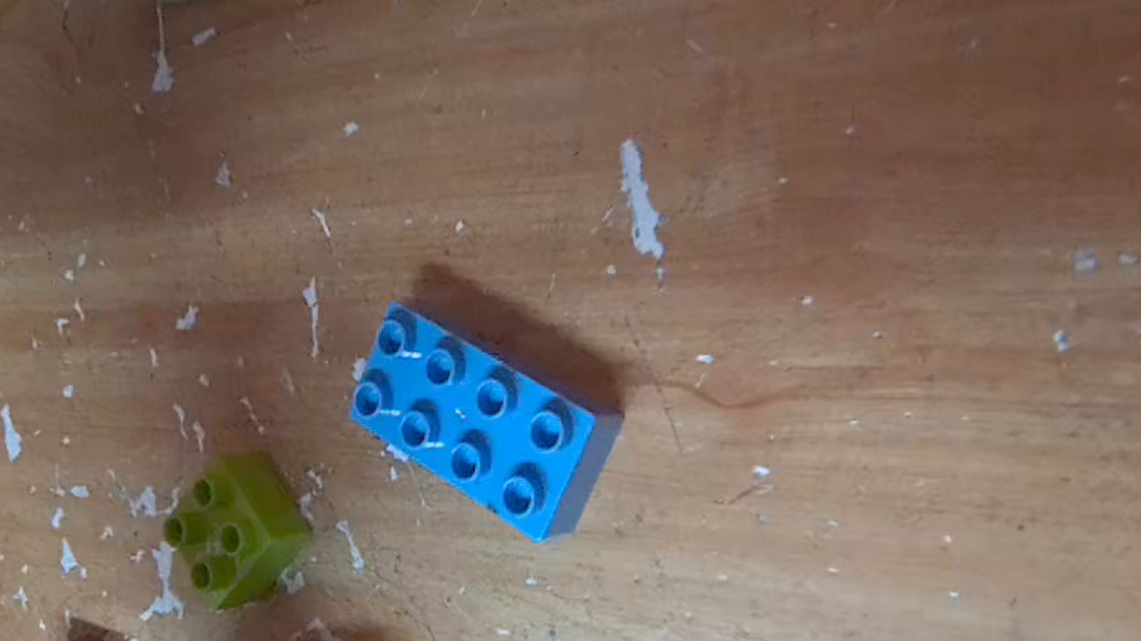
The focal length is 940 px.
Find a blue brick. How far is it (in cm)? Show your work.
Position in the image: (465, 419)
Endpoints: (366, 370), (593, 486)
Apparent span = √((593 − 366)² + (486 − 370)²) = 255 px
Physical span ≈ 6.4 cm
Depth = focal length × physical span ÷ apparent span = 940 × 6.4 ÷ 255 = 23.6 cm
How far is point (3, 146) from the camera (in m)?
0.312
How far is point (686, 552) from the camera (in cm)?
20.9
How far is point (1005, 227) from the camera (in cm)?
17.6
